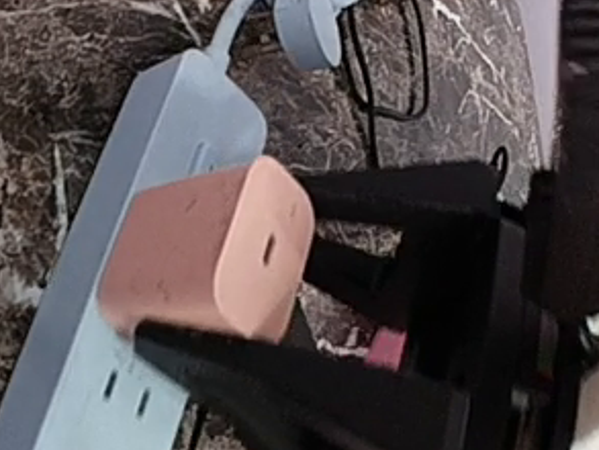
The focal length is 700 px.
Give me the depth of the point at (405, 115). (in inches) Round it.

Roughly 16in.

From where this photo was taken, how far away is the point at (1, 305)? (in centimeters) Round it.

The point at (1, 305) sits about 18cm away.

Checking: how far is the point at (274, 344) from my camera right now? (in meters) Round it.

The camera is 0.15m from the point at (274, 344).

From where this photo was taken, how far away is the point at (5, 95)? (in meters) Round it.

It's about 0.19m away.

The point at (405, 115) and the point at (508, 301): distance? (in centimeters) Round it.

They're about 27cm apart.

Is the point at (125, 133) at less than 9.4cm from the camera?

No.

